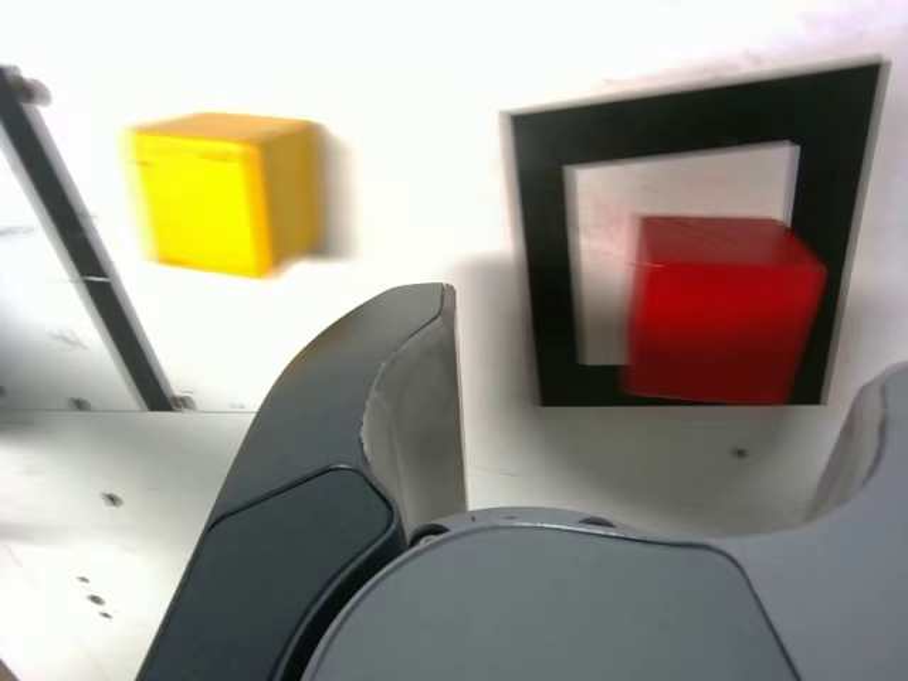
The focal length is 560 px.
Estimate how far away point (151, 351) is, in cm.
24.7
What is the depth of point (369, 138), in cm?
17.9
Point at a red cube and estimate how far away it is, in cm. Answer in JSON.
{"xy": [727, 287], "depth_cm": 13.6}
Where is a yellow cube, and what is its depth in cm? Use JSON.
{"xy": [229, 180], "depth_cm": 15.3}
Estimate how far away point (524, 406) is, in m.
0.216
